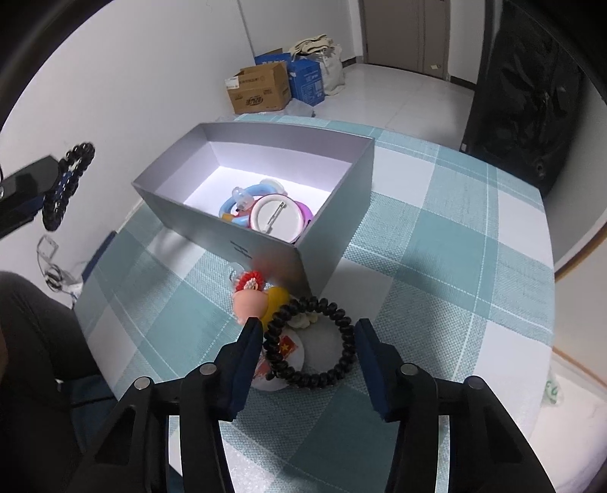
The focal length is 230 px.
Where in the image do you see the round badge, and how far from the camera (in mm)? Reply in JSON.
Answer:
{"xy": [275, 218], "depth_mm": 162}

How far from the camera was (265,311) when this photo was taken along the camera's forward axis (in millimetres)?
129

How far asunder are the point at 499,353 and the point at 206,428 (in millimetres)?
163

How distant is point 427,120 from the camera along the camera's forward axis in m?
0.993

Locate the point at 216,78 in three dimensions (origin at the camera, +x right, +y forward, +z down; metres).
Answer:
(-0.454, 0.806, -0.900)

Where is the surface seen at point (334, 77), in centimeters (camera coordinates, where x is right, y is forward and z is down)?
(15.9, 114.7, -118.8)

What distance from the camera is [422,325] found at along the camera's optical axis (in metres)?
0.128

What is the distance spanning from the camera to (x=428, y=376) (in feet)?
0.222

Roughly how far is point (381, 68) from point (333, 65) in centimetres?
96.8

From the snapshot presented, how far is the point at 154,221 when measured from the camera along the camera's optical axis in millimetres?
213

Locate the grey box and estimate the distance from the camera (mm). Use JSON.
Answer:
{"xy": [342, 212], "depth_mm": 126}

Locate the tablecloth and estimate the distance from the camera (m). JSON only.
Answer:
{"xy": [448, 258], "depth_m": 0.148}

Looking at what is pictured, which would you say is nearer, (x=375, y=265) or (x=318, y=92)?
(x=375, y=265)

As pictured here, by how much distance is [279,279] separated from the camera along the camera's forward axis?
0.442 ft

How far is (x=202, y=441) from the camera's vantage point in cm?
4.4

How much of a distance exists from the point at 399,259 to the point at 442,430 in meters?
0.117

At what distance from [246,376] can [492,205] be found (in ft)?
0.769

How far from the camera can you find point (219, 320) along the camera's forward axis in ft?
0.488

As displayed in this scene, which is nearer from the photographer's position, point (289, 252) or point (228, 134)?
point (289, 252)

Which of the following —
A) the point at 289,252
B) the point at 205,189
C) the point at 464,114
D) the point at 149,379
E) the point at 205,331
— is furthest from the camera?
the point at 464,114
